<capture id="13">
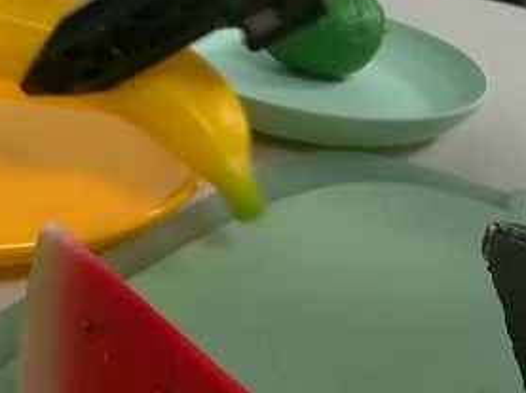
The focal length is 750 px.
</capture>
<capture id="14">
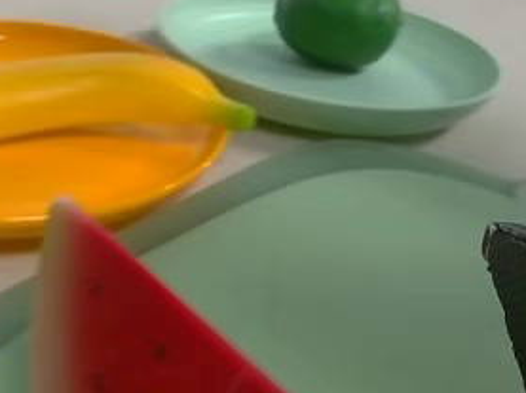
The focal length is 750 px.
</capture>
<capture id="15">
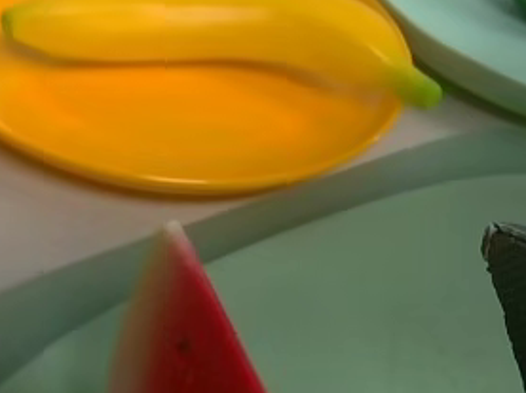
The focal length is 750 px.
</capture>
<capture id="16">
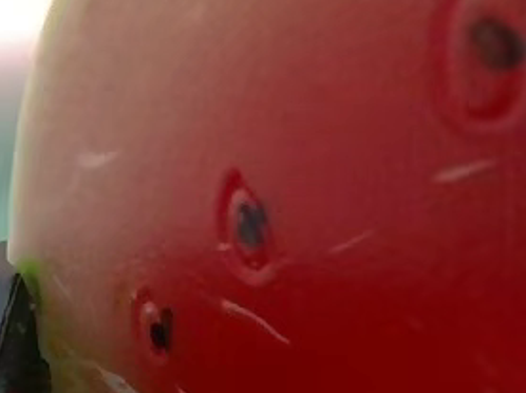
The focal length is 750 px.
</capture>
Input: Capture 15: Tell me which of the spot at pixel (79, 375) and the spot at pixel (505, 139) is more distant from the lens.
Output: the spot at pixel (505, 139)
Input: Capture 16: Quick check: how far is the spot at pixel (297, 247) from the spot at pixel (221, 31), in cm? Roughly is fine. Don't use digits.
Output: two centimetres
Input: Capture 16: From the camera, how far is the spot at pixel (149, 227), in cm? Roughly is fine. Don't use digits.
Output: seven centimetres
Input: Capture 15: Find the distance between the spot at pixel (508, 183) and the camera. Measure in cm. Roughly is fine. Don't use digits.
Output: twenty-nine centimetres
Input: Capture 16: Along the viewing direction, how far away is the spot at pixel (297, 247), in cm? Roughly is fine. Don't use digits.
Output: six centimetres
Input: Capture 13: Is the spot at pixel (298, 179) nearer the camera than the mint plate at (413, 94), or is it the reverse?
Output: the spot at pixel (298, 179)
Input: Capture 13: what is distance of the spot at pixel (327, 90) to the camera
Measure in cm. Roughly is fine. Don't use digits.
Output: forty-two centimetres
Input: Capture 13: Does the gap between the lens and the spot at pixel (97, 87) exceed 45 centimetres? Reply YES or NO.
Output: NO
